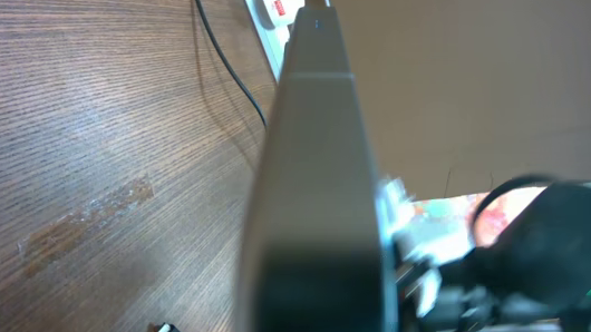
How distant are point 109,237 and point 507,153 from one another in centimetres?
89.7

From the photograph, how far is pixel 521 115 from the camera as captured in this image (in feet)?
2.671

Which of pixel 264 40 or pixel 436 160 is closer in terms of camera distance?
pixel 264 40

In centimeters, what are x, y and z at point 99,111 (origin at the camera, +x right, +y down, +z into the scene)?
(-11.4, -3.2, 21.7)

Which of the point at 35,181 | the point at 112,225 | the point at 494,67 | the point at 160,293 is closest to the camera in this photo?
the point at 35,181

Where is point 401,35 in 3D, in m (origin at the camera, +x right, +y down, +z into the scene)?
(0.249, -0.306, 0.830)

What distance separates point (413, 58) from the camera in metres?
0.840

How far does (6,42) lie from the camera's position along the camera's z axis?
0.573 feet

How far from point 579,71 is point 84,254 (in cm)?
95.8

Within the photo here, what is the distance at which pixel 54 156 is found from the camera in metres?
0.188

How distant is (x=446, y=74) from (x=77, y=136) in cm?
81.2

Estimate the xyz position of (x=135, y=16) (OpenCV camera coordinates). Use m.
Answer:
(-0.110, -0.103, 0.254)

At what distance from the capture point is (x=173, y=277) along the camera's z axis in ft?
0.836

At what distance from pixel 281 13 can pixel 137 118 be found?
9.15 inches

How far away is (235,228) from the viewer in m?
0.340

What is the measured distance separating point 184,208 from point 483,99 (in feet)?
2.570

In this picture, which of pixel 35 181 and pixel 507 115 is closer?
pixel 35 181

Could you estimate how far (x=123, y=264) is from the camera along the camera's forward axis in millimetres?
218

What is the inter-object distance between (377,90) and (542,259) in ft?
2.469

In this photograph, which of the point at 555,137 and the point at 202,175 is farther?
the point at 555,137

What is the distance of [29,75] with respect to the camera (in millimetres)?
182

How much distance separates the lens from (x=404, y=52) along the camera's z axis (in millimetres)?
842

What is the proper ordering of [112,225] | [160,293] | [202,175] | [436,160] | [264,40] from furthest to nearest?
1. [436,160]
2. [264,40]
3. [202,175]
4. [160,293]
5. [112,225]
